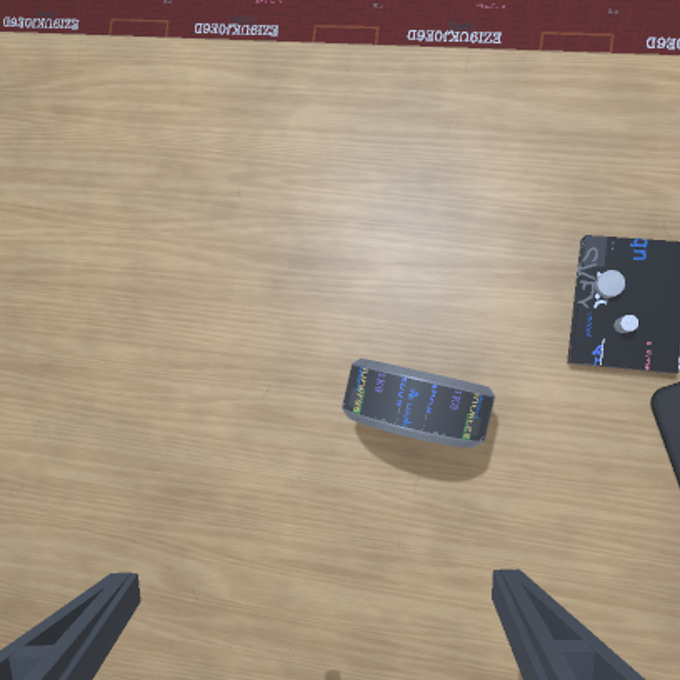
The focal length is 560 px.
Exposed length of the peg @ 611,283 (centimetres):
0.7 cm
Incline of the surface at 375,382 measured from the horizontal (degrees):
32°
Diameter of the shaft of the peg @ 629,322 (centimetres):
1.0 cm
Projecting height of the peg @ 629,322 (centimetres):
1.3 cm
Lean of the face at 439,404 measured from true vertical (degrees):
73°
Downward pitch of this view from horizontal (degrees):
79°
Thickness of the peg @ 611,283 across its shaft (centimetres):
1.6 cm
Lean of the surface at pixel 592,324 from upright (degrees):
90°
